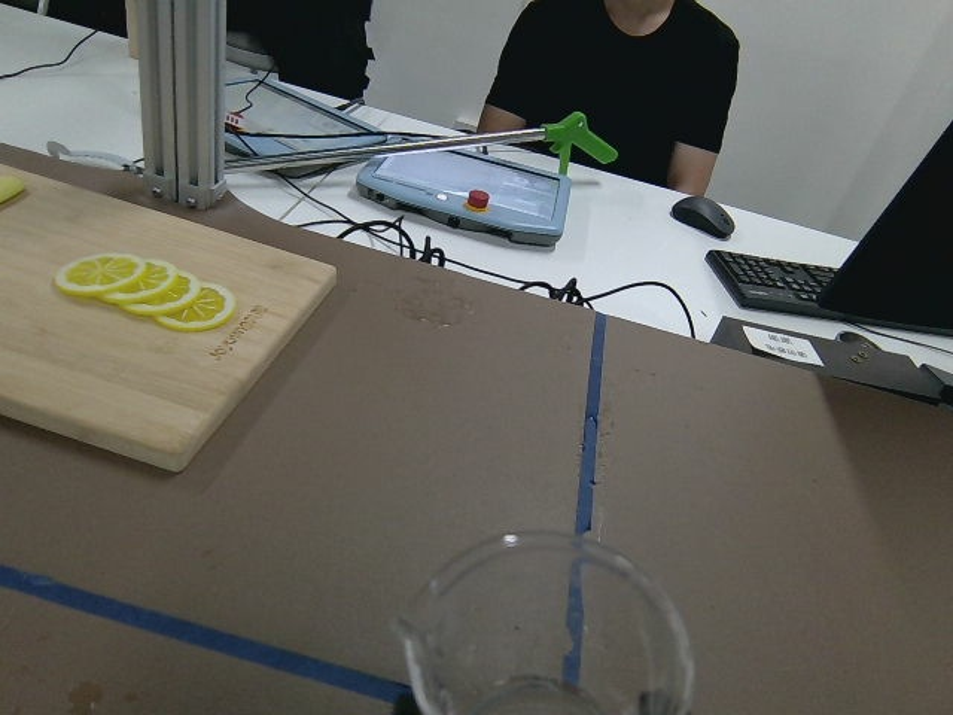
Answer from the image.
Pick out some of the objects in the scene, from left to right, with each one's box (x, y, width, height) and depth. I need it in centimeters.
1. wooden cutting board: [0, 165, 337, 306], 42.1 cm
2. yellow lemon slice: [54, 253, 92, 43], 48.7 cm
3. yellow lemon slice: [100, 258, 79, 46], 49.3 cm
4. yellow lemon slice: [119, 270, 84, 46], 49.5 cm
5. aluminum profile post: [137, 0, 89, 209], 54.3 cm
6. yellow lemon slice: [155, 283, 80, 49], 49.5 cm
7. metal rod: [225, 128, 321, 45], 108.1 cm
8. black computer mouse: [672, 195, 64, 45], 113.1 cm
9. black keyboard: [706, 250, 137, 69], 97.5 cm
10. black monitor: [817, 122, 136, 213], 64.9 cm

